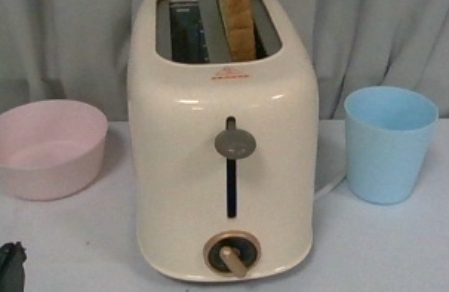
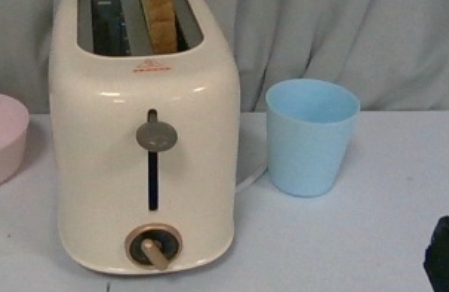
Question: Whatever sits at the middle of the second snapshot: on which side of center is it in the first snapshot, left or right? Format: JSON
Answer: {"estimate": "right"}

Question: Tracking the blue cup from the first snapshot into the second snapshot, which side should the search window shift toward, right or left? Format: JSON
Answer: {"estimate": "left"}

